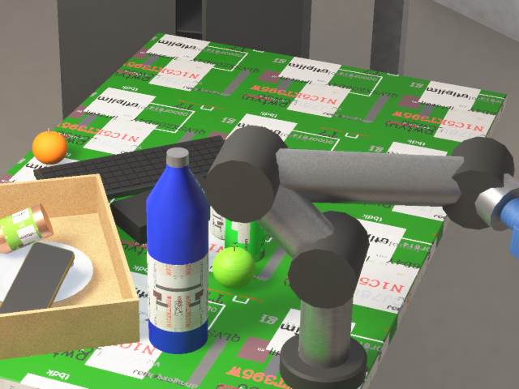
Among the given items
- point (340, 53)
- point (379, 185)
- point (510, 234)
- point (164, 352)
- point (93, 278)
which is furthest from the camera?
point (340, 53)

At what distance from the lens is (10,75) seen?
495.9 cm

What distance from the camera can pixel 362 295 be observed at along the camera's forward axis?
2201 mm

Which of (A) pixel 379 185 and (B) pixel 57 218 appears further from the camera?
(B) pixel 57 218

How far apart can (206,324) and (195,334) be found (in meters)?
0.026

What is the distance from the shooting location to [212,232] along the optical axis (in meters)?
2.338

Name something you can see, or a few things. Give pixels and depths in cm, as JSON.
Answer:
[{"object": "bottle", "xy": [178, 258], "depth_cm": 197.4}]

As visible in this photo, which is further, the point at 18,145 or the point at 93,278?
the point at 18,145

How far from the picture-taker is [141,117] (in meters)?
2.706

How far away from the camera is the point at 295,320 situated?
213.8 centimetres

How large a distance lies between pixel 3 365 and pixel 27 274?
16.8cm

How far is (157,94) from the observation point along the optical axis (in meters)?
2.792

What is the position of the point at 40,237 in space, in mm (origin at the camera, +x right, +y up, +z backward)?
(-345, -68, -2222)

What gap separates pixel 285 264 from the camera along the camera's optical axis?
2272 mm

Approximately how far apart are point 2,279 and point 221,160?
533 millimetres

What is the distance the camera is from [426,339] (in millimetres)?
3666

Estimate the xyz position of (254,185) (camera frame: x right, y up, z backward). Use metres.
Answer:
(-0.007, 0.011, -1.840)

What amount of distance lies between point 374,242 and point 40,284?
56.3 centimetres
